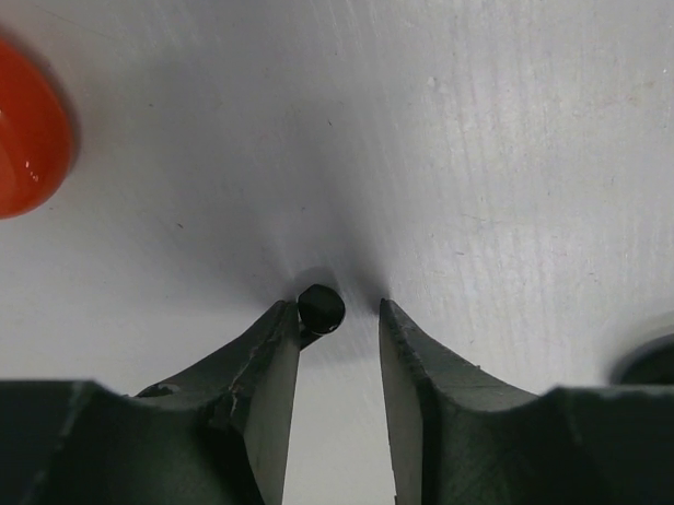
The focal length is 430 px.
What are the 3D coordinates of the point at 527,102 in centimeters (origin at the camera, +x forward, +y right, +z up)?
(10.7, 4.8, 3.8)

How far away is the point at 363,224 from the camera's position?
12.9cm

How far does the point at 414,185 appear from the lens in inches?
4.78

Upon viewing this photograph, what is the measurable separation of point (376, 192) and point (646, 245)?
0.289 feet

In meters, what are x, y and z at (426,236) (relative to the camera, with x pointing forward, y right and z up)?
(0.132, 0.027, 0.005)

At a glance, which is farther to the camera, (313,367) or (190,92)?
(313,367)

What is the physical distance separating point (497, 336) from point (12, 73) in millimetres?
162

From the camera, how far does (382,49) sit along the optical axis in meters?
0.100

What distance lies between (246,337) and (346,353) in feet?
0.227

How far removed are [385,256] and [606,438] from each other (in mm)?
107

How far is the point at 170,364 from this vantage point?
17.0 cm

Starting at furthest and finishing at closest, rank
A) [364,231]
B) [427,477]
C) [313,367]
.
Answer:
1. [313,367]
2. [364,231]
3. [427,477]

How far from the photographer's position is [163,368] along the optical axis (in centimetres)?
17.1

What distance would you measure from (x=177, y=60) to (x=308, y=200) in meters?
0.048

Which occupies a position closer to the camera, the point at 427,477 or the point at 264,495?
the point at 427,477

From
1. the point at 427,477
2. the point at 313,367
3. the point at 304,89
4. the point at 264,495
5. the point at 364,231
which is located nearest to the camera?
the point at 427,477

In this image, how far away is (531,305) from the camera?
14.9 cm

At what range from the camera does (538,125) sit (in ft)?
0.363

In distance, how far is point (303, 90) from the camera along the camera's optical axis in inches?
4.16

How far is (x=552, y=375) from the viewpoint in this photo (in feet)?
0.568

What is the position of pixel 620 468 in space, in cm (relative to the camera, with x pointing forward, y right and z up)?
(2.9, 2.0, -1.5)
